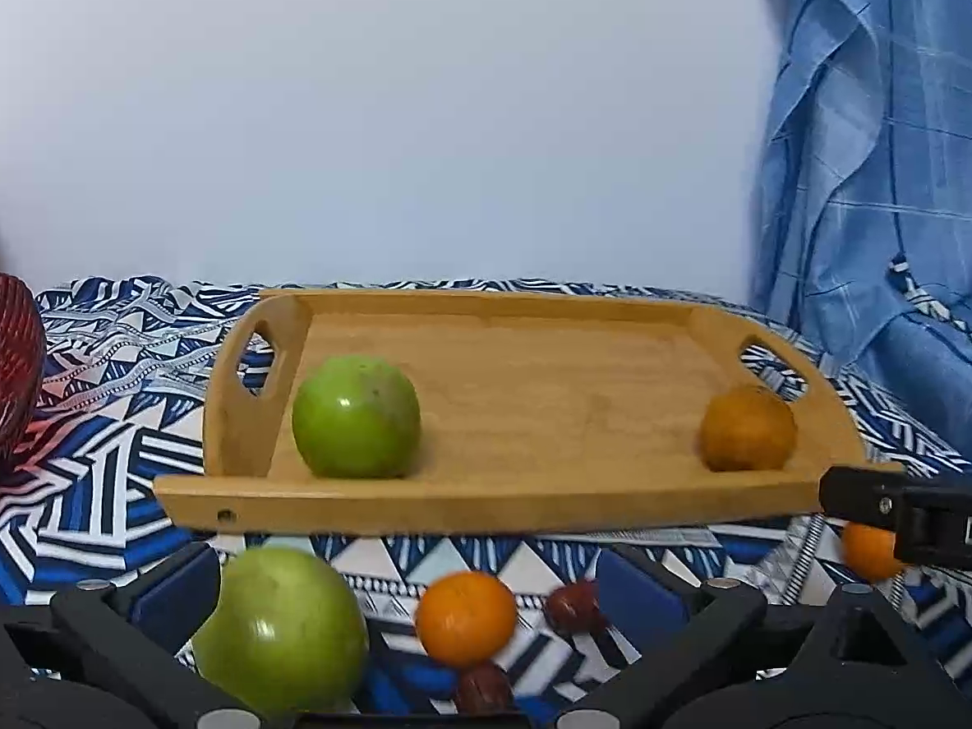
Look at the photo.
<question>Scanning upward from the bottom edge of the image, which of the larger orange near (467, 609) or the green fruit near (357, 409) do you hit first?</question>
<answer>the larger orange</answer>
<question>Using the usual image convention with the origin at the top-left corner, which has a greater row index: the larger orange near (467, 609) or the green fruit near (357, 409)?</question>
<answer>the larger orange</answer>
